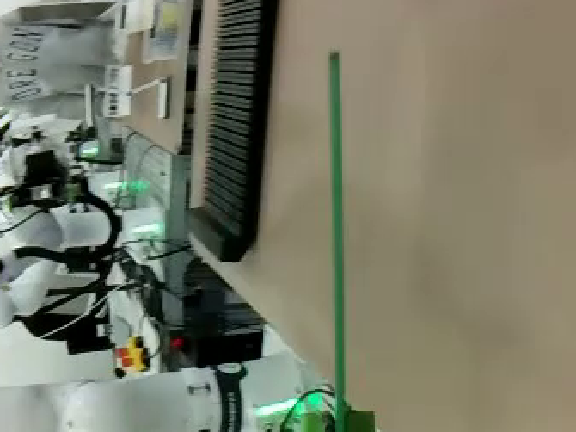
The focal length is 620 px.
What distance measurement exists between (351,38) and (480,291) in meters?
0.284

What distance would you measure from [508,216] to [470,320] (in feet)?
0.274

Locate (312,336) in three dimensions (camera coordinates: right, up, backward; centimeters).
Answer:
(2.5, -12.8, -65.2)

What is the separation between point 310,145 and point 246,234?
180 millimetres

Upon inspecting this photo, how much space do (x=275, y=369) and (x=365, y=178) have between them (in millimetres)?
538

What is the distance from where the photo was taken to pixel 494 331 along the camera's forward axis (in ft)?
1.299

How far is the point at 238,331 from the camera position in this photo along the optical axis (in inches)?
91.53

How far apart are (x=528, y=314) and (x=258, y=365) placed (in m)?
0.704

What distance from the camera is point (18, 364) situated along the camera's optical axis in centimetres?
484.6

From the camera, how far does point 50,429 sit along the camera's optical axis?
0.853 metres

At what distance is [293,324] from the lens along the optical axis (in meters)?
0.701

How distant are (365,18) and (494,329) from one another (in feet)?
1.010

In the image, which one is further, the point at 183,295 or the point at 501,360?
the point at 183,295

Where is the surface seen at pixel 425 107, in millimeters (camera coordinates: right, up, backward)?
(106, 85, -469)

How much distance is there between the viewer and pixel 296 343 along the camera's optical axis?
0.689 m

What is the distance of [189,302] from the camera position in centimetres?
224.2

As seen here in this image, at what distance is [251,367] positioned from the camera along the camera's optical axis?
1.004 m

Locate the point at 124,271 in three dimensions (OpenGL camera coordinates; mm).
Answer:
(-686, -222, -2529)

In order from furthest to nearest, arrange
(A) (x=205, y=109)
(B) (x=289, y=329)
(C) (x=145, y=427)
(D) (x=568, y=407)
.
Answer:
(A) (x=205, y=109), (C) (x=145, y=427), (B) (x=289, y=329), (D) (x=568, y=407)

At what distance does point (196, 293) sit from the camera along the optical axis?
2.284 metres

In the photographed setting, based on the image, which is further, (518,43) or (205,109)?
(205,109)

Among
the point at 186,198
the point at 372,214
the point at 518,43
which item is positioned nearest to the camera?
the point at 518,43

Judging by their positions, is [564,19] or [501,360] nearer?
[564,19]
